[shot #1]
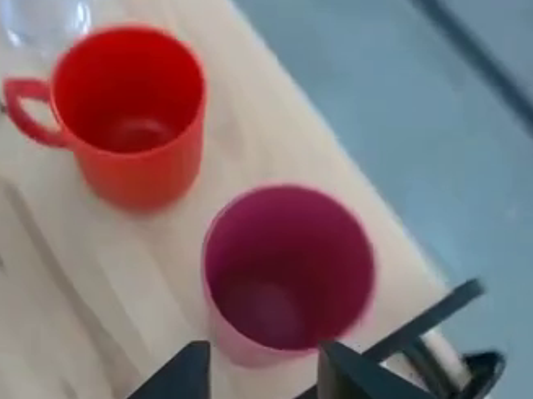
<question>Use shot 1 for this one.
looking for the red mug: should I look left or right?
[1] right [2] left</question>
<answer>[2]</answer>
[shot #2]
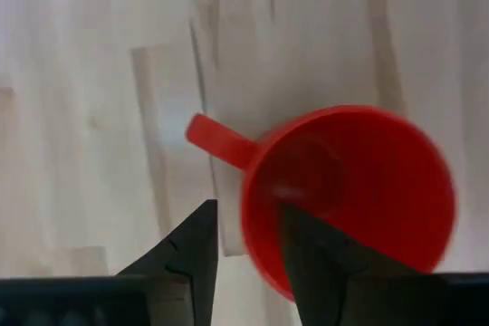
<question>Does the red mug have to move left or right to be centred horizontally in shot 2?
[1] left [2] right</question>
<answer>[1]</answer>
